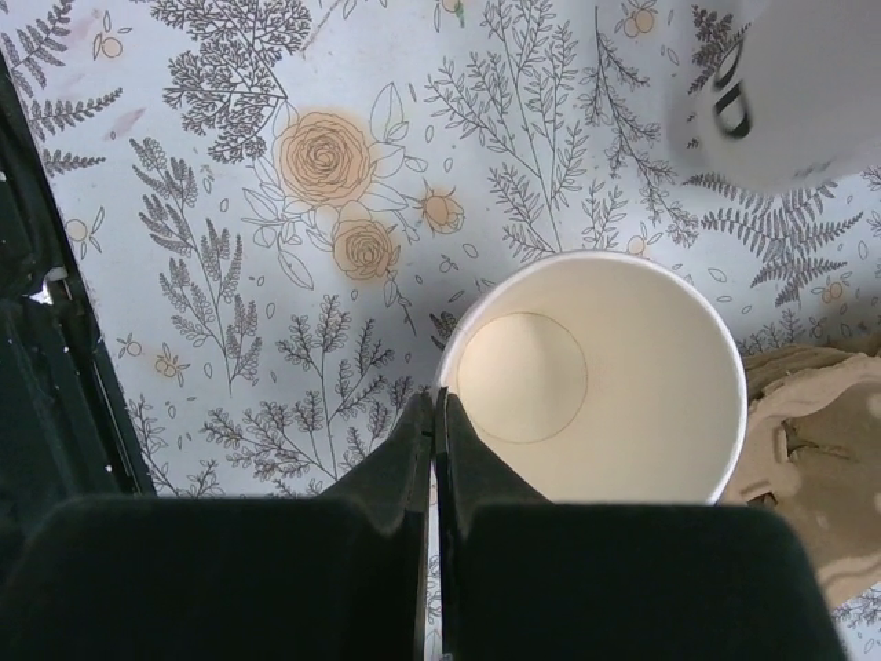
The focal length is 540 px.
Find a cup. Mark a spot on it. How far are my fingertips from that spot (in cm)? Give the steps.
Where the fingertips would meet: at (436, 406), depth: about 14.9 cm
Cup: at (595, 371), depth: about 20.1 cm
Ahead = object depth - fingertip depth = 20.1 - 14.9 = 5.2 cm
Right of the fingertips: about 5.9 cm
Down from the fingertips: about -0.6 cm
Straight-line distance = sqrt(ahead^2 + right^2 + down^2) = sqrt(5.2^2 + 5.9^2 + (-0.6)^2) = 7.9 cm
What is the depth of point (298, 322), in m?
0.24
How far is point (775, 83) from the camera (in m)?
0.17
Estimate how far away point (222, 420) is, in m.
0.24
